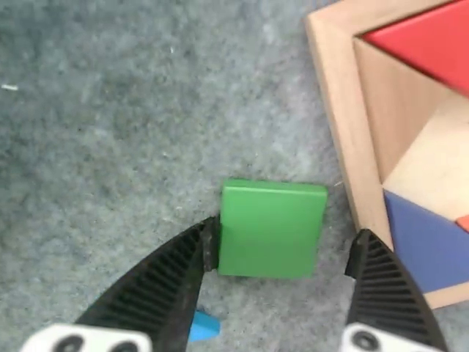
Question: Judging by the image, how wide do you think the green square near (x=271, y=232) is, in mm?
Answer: 37 millimeters, roughly.

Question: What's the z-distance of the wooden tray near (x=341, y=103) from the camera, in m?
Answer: Close to 0.107 meters.

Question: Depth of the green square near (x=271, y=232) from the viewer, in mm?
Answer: Looks like 124 millimeters.

